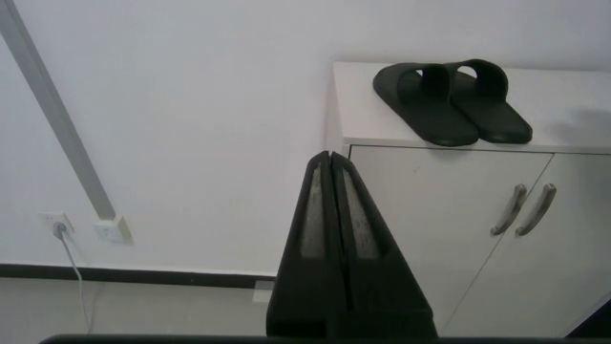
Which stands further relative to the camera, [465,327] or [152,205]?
[152,205]

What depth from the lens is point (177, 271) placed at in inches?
32.27

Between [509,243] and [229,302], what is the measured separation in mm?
684

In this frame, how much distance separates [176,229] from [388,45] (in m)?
0.601

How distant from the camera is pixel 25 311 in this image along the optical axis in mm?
787

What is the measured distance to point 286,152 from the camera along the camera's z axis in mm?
597

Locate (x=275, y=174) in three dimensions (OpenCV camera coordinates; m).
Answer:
(-0.054, 0.001, 0.628)

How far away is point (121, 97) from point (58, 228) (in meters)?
0.419

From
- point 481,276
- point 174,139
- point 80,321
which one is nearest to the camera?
point 481,276

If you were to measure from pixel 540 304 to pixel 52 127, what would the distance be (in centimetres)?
88.5

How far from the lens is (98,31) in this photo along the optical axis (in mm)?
474

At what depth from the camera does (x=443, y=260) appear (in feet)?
1.380

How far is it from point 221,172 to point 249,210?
115mm

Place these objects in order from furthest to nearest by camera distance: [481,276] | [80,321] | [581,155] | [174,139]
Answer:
[80,321]
[174,139]
[481,276]
[581,155]

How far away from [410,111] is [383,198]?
98 millimetres

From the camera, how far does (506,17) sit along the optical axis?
1.532 feet

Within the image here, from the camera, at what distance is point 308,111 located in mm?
547

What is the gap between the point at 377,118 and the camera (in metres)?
0.331

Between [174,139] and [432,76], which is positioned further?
[174,139]

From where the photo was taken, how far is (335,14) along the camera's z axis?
1.520 ft

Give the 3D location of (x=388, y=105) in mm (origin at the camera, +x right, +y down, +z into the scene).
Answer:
(100, -79, 359)

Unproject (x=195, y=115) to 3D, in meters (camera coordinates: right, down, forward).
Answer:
(-0.192, -0.105, 0.555)
